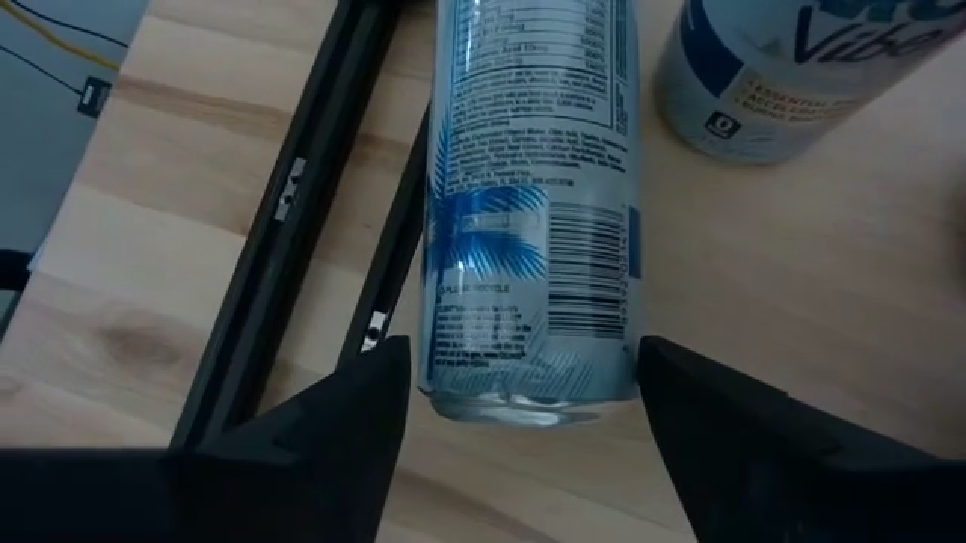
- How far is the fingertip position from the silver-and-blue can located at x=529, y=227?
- Approximately 3 centimetres.
